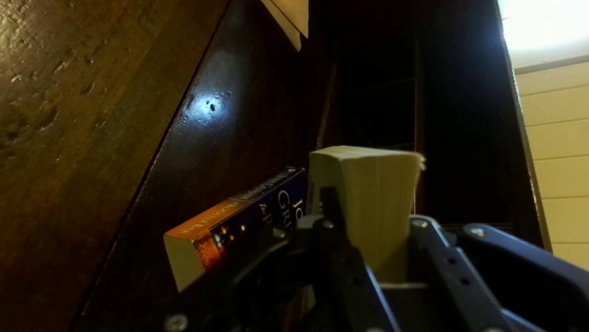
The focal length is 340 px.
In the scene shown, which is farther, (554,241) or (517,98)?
(554,241)

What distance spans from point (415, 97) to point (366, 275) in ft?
1.48

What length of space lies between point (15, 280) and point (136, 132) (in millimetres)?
110

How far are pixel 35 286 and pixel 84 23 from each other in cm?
15.8

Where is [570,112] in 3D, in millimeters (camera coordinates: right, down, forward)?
(545, -111, 672)

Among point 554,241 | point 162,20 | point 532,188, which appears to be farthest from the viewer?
point 554,241

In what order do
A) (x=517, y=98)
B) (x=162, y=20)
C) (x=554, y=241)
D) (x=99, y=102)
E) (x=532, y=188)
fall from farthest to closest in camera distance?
(x=554, y=241), (x=517, y=98), (x=532, y=188), (x=162, y=20), (x=99, y=102)

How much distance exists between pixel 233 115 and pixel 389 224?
235mm

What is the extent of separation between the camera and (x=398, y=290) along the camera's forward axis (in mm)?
95

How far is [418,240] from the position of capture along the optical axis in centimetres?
11.5

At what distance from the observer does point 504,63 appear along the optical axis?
436 millimetres

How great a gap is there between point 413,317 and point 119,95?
0.738 ft

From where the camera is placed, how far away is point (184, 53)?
283mm

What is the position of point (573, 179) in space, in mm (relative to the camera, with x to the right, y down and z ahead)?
(495, 20, 605)

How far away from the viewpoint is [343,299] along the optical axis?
80 mm

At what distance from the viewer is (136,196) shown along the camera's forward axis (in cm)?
23.1

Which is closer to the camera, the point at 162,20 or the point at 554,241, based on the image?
the point at 162,20

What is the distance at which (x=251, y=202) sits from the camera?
29.4cm

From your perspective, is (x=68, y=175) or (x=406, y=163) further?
(x=68, y=175)

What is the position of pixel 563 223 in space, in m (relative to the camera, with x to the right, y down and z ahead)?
(0.453, 0.095, 0.576)

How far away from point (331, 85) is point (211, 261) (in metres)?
0.40

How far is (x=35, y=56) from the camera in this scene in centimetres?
18.9

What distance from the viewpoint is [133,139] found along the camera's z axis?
233 mm
